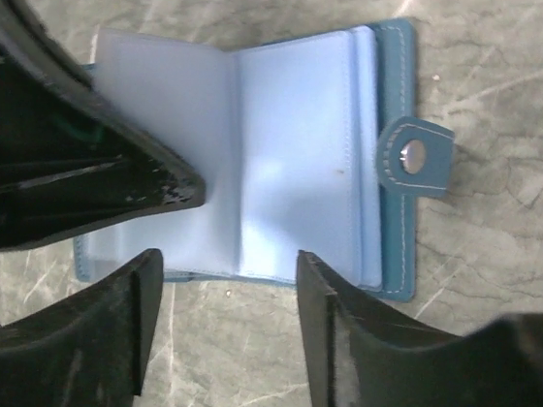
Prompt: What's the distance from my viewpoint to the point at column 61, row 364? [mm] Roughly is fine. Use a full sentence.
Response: From the lens, the point at column 61, row 364 is about 68 millimetres away.

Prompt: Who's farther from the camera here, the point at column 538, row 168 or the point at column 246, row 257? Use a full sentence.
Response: Out of the point at column 538, row 168 and the point at column 246, row 257, the one further from the camera is the point at column 246, row 257.

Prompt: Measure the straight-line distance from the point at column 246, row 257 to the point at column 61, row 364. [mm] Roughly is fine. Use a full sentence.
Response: The point at column 61, row 364 lies at a distance from the point at column 246, row 257 of about 119 millimetres.

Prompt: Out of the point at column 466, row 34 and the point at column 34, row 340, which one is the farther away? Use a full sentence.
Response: Measured from the camera, the farther of the point at column 466, row 34 and the point at column 34, row 340 is the point at column 466, row 34.

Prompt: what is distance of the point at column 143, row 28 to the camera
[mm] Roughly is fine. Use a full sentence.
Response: The depth at the point at column 143, row 28 is 206 millimetres.

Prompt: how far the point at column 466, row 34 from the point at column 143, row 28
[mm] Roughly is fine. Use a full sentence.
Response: Measured point to point, the point at column 466, row 34 and the point at column 143, row 28 are 145 millimetres apart.

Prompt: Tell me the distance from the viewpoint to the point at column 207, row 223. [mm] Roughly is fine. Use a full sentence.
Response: Relative to the camera, the point at column 207, row 223 sits at a depth of 177 millimetres.

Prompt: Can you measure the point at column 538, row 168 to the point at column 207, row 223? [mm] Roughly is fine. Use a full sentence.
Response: The segment joining the point at column 538, row 168 and the point at column 207, row 223 has a length of 121 millimetres.

